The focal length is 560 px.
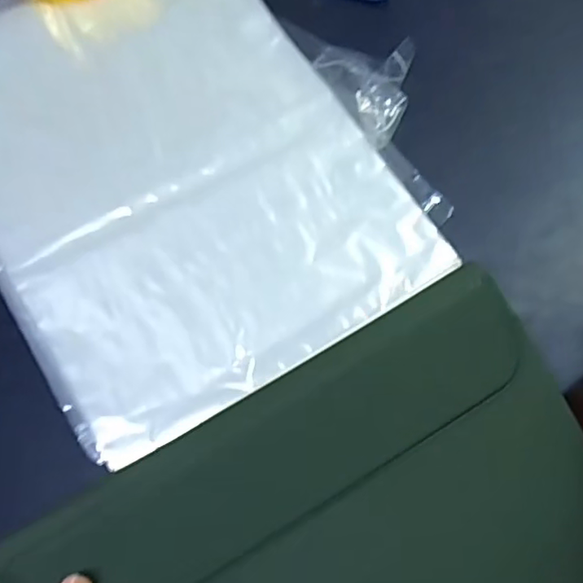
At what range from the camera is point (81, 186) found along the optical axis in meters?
0.48

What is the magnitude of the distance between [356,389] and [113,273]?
0.20 metres

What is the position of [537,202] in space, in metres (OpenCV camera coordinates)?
(0.193, -0.069, 0.427)

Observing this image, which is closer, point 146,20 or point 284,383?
point 284,383

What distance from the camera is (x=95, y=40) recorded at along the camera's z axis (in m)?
0.55

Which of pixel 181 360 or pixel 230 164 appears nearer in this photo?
pixel 181 360

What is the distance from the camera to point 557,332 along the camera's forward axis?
39.4 cm

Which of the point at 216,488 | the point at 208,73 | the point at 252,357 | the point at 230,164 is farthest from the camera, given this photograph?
the point at 208,73

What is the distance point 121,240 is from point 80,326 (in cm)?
7.0

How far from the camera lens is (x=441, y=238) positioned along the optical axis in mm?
417

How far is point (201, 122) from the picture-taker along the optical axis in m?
0.50

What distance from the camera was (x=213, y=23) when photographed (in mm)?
536

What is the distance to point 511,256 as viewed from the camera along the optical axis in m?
0.42

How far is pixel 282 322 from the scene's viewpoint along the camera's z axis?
411 millimetres

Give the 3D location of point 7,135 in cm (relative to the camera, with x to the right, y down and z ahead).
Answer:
(-20.9, -11.3, 49.7)

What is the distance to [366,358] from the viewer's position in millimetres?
355

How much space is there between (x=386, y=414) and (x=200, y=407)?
0.13 meters

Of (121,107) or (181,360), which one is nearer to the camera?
(181,360)

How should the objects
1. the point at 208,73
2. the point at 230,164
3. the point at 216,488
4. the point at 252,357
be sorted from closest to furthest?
the point at 216,488, the point at 252,357, the point at 230,164, the point at 208,73

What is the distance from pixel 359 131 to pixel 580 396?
0.41m

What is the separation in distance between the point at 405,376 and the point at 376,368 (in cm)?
2.0

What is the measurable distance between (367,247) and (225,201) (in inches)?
4.43

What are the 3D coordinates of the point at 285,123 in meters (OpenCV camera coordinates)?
(0.000, -0.130, 0.479)
